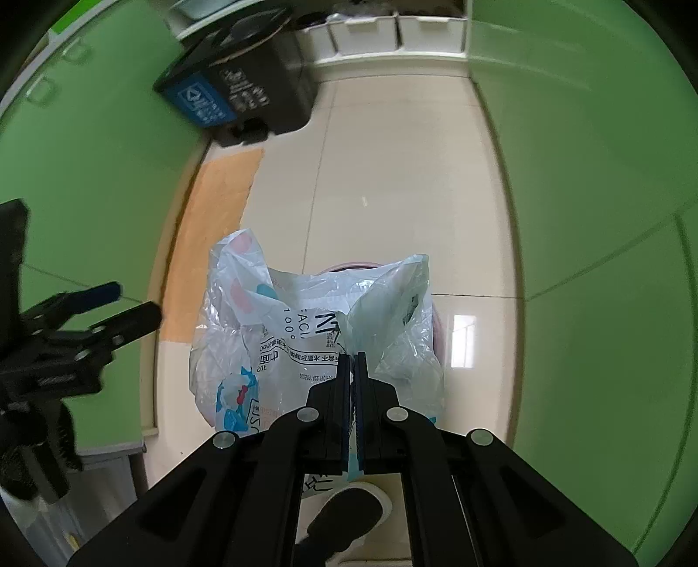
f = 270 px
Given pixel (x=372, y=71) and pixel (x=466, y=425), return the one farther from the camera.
Pixel (x=372, y=71).
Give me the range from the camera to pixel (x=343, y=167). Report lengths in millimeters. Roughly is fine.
632 millimeters.
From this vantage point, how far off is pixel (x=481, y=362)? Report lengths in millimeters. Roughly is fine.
477 millimeters.
